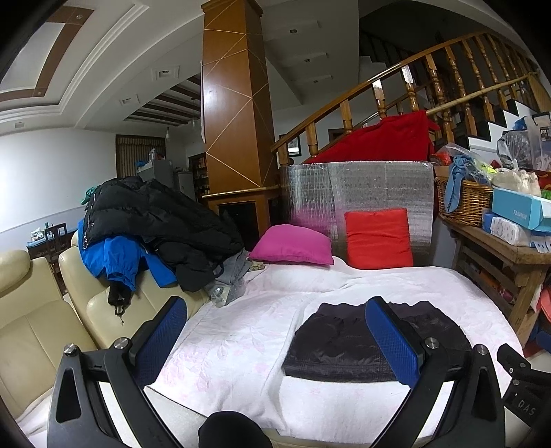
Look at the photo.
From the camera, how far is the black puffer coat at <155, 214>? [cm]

Around 68.5 cm.

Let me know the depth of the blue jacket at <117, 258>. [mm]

Around 521 mm.

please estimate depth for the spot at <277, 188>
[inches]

Around 53.6 in.

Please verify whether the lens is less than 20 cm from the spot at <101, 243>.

Nope.

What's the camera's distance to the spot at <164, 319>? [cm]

Around 8.7 cm.

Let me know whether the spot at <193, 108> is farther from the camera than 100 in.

Yep.

